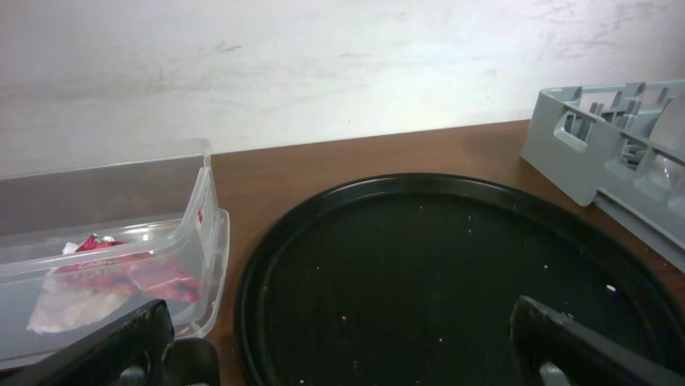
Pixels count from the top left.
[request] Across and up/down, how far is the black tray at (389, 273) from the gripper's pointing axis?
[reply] right by 4.4 cm, then down by 15.0 cm
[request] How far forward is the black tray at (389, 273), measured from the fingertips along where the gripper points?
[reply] 20.3 cm
